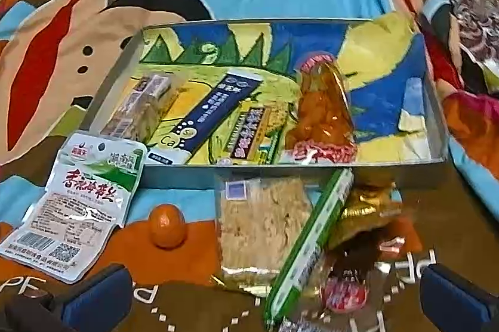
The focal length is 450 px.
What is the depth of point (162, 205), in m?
0.350
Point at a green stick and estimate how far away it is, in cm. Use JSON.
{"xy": [309, 241], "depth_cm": 29.3}
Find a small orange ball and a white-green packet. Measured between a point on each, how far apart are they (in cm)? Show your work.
Small orange ball: pixel (167, 225), depth ≈ 34.0 cm
White-green packet: pixel (80, 205), depth ≈ 37.3 cm
Gap in the image plane ≈ 9.1 cm
Depth gap = 37.3 - 34.0 = 3.3 cm
Distance = √(gap in the image plane² + depth gap²) = √(9.1² + 3.3²) = 9.7 cm
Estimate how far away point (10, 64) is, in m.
0.514
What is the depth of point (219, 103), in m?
0.477
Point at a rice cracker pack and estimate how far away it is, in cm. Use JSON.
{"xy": [262, 233], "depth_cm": 32.4}
